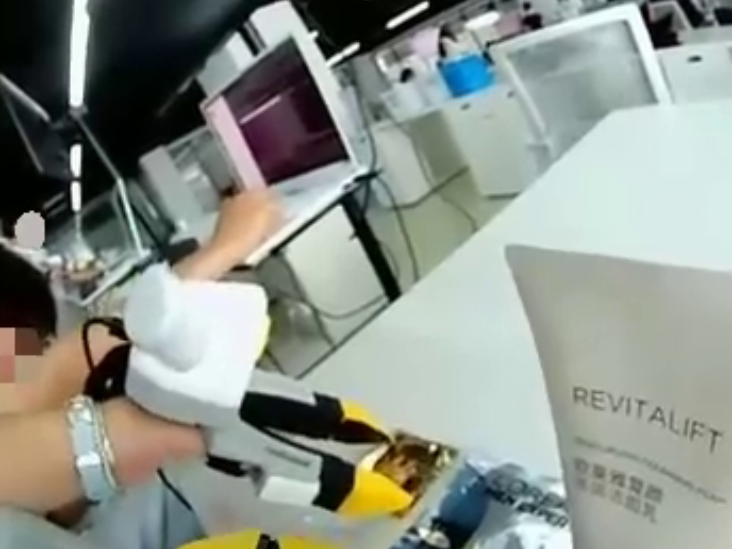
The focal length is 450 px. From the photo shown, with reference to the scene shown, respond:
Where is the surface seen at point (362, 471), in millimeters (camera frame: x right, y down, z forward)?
(1, 116, 250)

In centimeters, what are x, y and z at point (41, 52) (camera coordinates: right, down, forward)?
(-199.5, -157.7, 212.7)

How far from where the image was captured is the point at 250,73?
714mm

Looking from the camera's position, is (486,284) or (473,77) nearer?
(486,284)

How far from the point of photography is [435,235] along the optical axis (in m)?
3.002

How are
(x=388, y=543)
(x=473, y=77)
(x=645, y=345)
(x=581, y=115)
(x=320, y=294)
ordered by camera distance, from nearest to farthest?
(x=645, y=345) < (x=388, y=543) < (x=581, y=115) < (x=320, y=294) < (x=473, y=77)

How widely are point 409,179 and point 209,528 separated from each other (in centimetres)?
343.6

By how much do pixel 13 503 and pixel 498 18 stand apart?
5630mm

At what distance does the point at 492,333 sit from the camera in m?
0.398

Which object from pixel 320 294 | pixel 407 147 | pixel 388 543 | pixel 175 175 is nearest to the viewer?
pixel 388 543

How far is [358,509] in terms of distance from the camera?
24.1 cm

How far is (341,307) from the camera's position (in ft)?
6.829

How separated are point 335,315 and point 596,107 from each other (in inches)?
56.60

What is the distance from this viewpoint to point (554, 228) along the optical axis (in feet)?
1.755

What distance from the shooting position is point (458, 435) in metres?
0.301

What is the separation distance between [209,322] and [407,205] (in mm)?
3507

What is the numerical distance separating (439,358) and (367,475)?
170mm

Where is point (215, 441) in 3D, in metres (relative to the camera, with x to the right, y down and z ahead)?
(-0.078, 0.089, 0.217)

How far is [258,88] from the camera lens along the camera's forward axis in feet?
2.368

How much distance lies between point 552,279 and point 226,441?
0.654 ft

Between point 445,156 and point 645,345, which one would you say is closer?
point 645,345

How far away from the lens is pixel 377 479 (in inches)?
9.81
